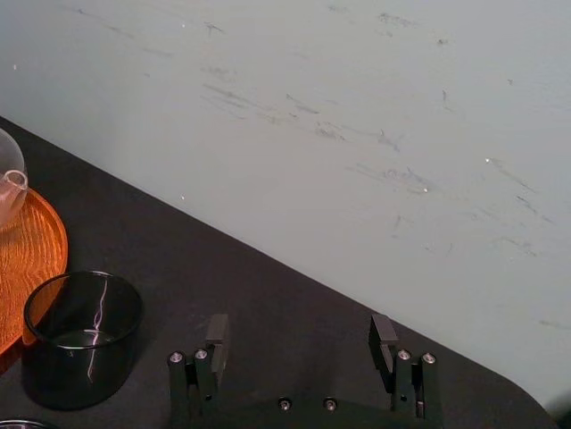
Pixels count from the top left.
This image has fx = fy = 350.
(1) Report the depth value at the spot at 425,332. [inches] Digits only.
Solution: 16.8
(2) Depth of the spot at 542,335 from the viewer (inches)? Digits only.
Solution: 15.3
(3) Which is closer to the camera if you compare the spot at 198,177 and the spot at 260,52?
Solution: spot at 260,52
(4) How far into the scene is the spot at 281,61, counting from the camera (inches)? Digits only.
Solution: 14.5
